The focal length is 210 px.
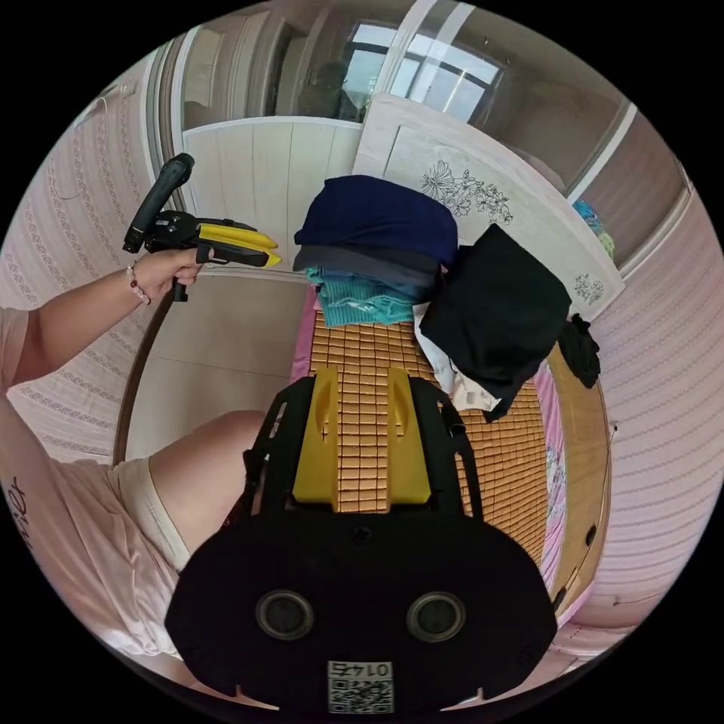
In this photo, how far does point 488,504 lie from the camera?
0.629 metres

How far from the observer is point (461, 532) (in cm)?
4.3

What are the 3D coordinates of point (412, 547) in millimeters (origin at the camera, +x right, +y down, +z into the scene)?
(12, 44, 40)

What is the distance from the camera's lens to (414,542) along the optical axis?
42 millimetres

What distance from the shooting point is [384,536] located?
4.3 centimetres

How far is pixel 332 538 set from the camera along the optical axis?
0.140ft

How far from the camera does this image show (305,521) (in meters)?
0.046

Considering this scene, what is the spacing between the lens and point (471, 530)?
0.043 m

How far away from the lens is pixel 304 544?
0.041 meters

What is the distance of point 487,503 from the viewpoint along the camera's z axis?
0.624 m

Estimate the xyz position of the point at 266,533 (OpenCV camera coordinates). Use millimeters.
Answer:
(-25, 43, 42)

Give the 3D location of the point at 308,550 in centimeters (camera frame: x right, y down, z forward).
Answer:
(-1.4, 4.5, 4.0)
